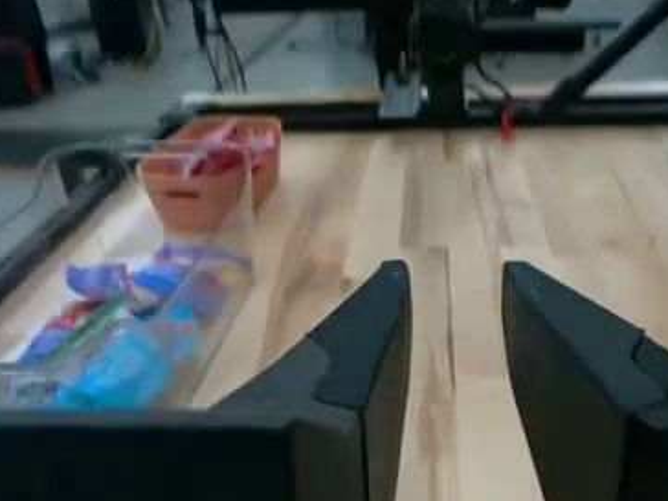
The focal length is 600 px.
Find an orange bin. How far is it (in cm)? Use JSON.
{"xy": [191, 200], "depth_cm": 54.7}
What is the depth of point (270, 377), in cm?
6.4
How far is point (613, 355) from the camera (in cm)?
7.0
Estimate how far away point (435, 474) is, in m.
0.320
